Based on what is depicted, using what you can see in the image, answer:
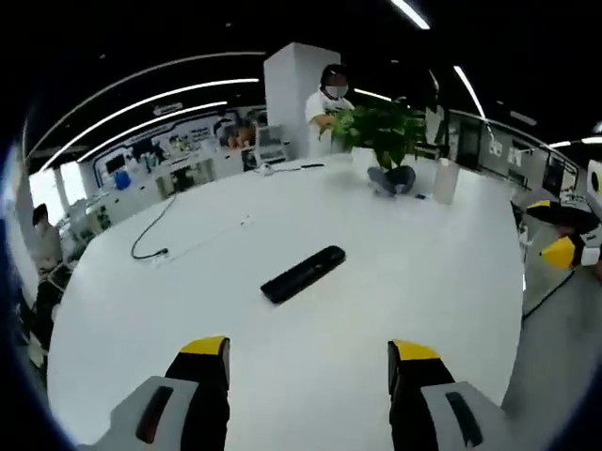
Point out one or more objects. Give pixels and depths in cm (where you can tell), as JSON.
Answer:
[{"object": "white table", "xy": [442, 282], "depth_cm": 27.4}, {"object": "black cable", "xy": [133, 248]}, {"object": "potted plant", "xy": [388, 141], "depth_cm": 55.9}]

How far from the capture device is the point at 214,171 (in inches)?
87.41

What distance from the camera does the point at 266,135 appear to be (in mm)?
2456

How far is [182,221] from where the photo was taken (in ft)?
1.715

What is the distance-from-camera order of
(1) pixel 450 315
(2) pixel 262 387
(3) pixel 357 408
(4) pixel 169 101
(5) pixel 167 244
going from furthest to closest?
(4) pixel 169 101
(5) pixel 167 244
(1) pixel 450 315
(2) pixel 262 387
(3) pixel 357 408

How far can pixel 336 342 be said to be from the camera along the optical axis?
8.40 inches

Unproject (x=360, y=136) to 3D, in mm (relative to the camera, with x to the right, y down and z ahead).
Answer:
(164, -347, 582)

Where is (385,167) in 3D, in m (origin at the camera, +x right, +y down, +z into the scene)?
(0.262, -0.261, 0.640)

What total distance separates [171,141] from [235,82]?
1.939 m

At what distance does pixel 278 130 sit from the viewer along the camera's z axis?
105.32 inches

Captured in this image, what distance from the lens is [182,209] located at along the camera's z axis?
24.28 inches

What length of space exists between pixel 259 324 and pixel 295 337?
0.053 metres

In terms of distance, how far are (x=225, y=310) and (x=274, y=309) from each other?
7.4 centimetres

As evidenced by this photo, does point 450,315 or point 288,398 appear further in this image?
point 450,315

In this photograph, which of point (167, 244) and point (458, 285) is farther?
point (167, 244)

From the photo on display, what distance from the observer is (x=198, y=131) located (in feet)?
9.904

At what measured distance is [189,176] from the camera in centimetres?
223.4

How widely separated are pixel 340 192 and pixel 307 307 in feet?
1.478
